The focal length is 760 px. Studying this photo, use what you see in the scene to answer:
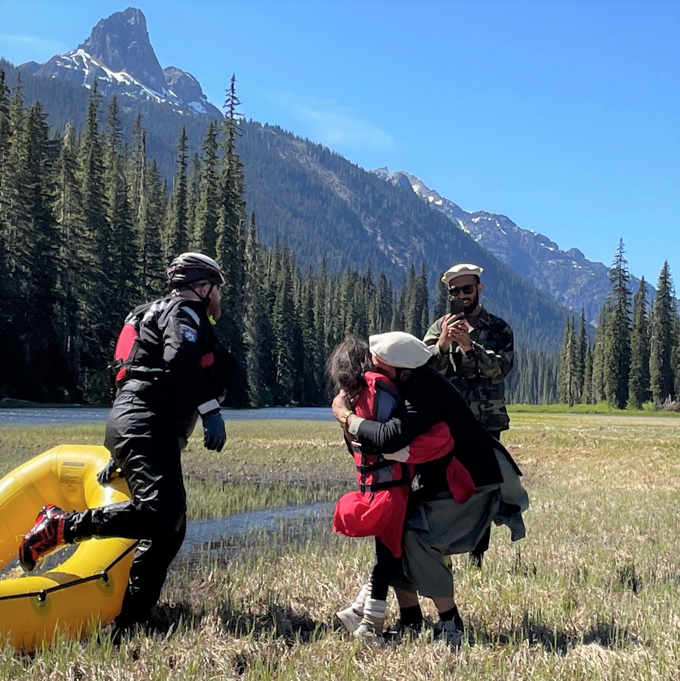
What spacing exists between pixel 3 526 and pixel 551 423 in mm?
40978

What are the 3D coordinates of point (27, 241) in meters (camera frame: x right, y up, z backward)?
(-19.42, 6.18, -47.34)

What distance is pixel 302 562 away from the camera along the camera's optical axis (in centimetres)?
709

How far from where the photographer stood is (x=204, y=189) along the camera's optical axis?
6850 cm

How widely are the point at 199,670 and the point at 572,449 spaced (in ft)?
66.6

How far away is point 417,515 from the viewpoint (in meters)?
4.80

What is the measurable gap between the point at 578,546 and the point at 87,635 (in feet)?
16.7

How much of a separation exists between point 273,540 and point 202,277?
4.48 meters

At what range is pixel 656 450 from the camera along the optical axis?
842 inches

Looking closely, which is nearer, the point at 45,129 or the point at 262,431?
the point at 262,431

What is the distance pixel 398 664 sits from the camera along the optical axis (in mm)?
4137

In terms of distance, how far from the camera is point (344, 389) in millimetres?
4812

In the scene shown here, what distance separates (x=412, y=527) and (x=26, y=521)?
9.14 feet

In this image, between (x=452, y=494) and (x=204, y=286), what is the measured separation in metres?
2.19

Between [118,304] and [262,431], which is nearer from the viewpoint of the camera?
[262,431]

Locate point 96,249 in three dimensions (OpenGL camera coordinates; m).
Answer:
(-17.28, 6.44, -54.06)

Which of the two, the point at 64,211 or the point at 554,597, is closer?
the point at 554,597

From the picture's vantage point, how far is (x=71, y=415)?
34469 mm

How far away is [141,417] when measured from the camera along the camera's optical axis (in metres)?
4.88

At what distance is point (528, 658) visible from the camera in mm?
4262

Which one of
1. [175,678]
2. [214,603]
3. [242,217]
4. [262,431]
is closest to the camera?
[175,678]

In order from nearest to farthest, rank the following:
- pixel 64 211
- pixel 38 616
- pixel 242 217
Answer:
pixel 38 616 → pixel 64 211 → pixel 242 217

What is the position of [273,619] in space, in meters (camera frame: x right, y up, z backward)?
(-0.45, -1.88, -5.12)
